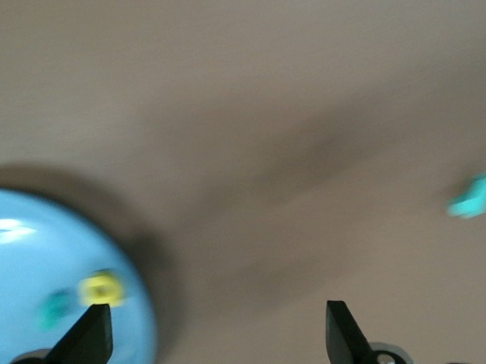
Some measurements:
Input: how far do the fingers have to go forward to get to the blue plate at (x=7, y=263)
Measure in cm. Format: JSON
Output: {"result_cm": 9.4}
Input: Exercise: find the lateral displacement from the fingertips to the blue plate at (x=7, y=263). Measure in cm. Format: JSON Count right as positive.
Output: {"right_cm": -15.9}
